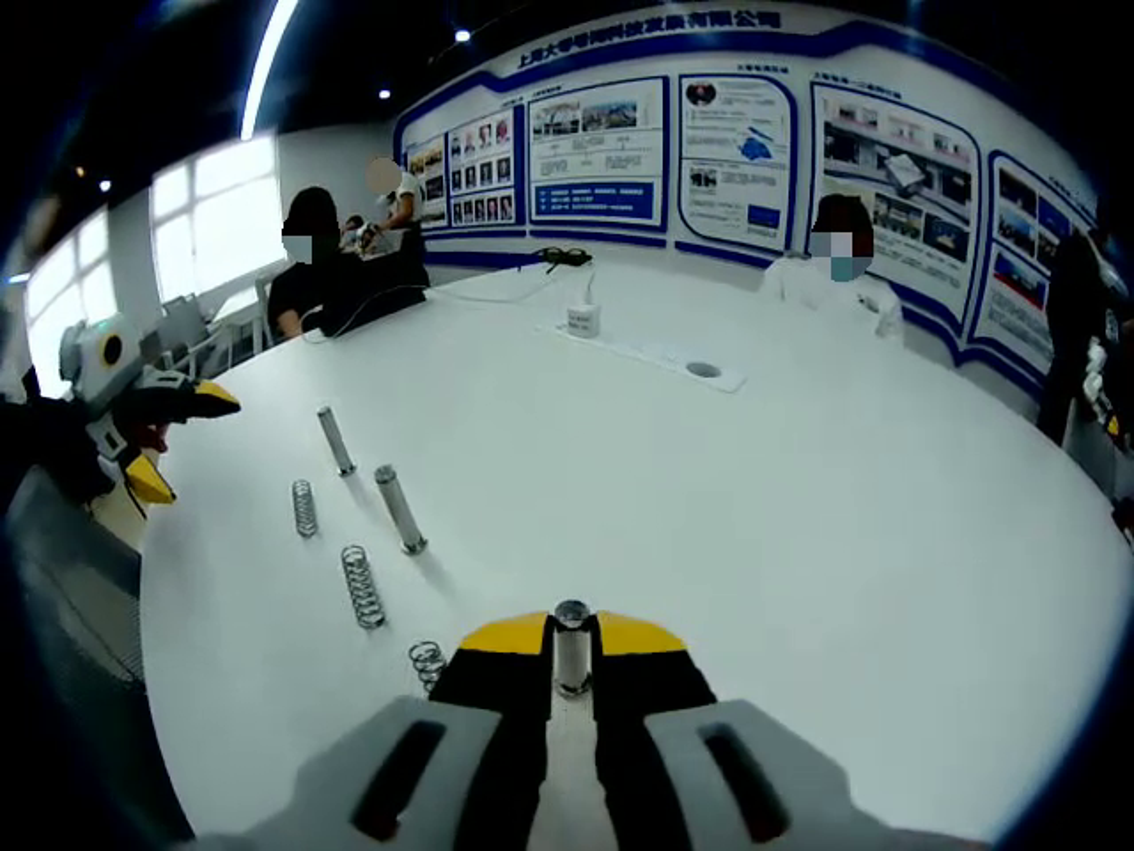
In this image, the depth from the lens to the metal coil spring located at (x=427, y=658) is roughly 5.6 inches.
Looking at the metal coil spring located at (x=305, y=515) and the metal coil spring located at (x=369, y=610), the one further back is the metal coil spring located at (x=305, y=515).
